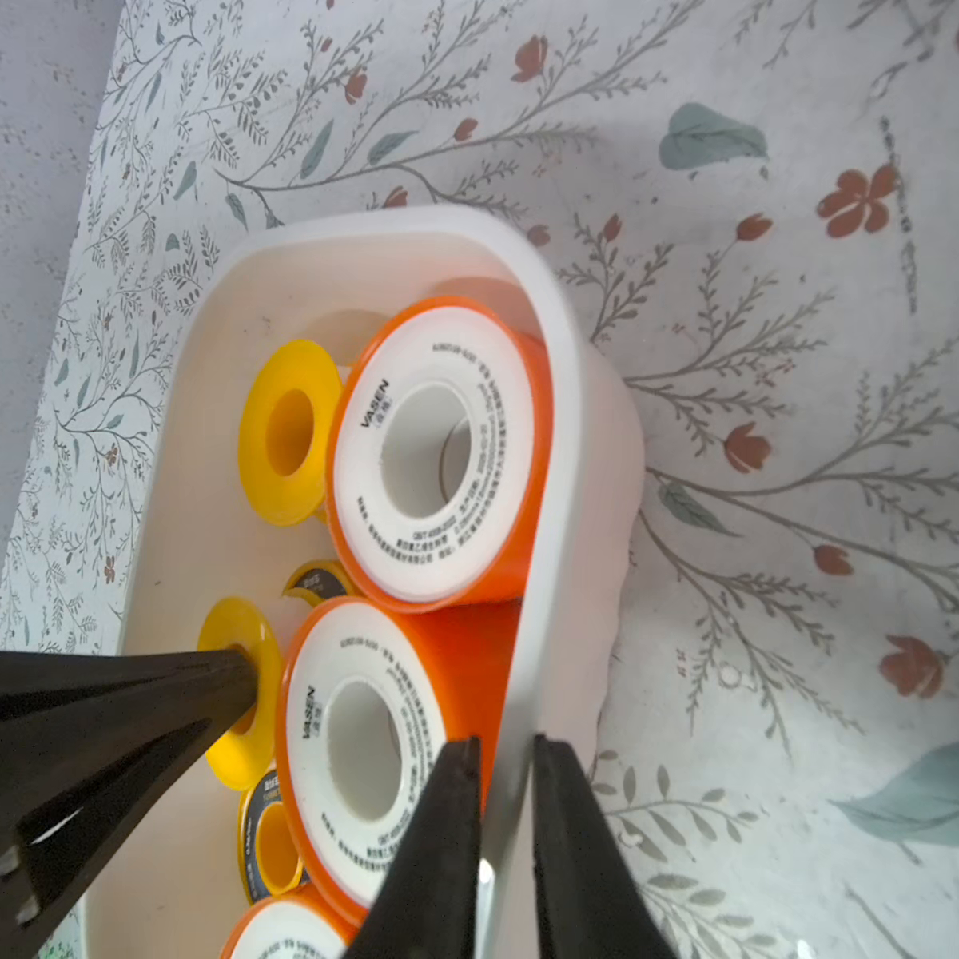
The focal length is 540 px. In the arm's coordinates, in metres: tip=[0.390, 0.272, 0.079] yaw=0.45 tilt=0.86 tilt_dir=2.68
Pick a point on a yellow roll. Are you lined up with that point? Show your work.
Yellow roll: at (296, 394)
Going straight down, the gripper lands at: (507, 774)
Error right in the picture ≈ -0.100 m
Error up in the picture ≈ 0.088 m
Picture right, in the arm's axes = (cos(yaw), sin(yaw)) = (cos(0.45), sin(0.45)) = (0.900, 0.435)
Picture up, in the arm's axes = (-sin(yaw), cos(yaw)) = (-0.435, 0.900)
Move = error right × picture right + error up × picture up = -0.100 × (0.900, 0.435) + 0.088 × (-0.435, 0.900) = (-0.128, 0.036) m
New position = tip + move = (0.390, 0.272) + (-0.128, 0.036) = (0.262, 0.308) m
Length of the move = √((-0.128)² + 0.036²) = 0.133 m
Lined up (within 0.02 m)? 0.133 ≥ 0.02, so no
